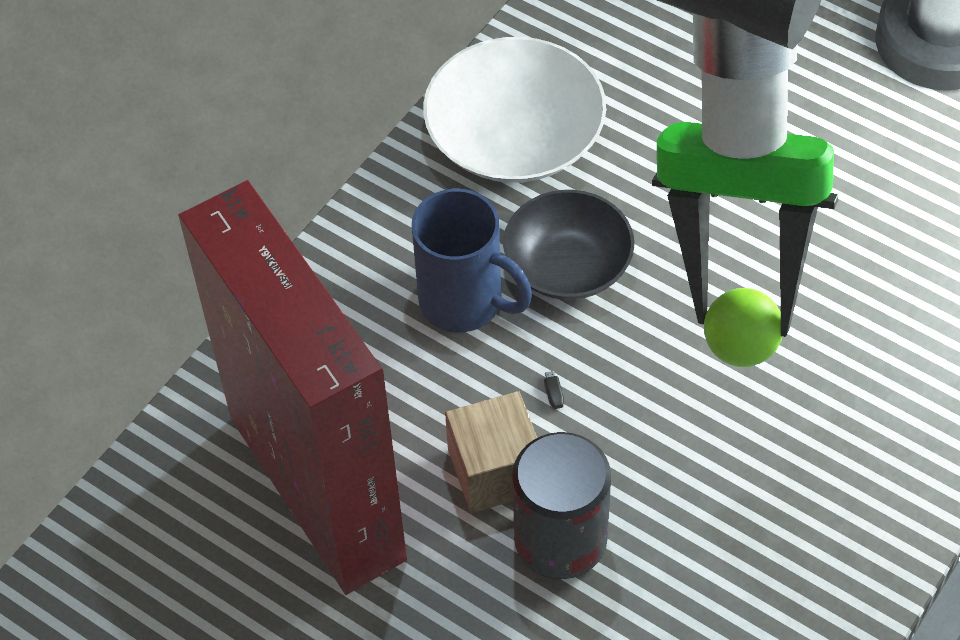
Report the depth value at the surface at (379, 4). about 292cm
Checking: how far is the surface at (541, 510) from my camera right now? about 147cm
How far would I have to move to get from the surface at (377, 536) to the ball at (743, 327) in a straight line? about 32cm
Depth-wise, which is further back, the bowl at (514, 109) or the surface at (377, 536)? the bowl at (514, 109)
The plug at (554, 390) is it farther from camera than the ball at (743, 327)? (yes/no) yes
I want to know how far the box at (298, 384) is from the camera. about 132cm
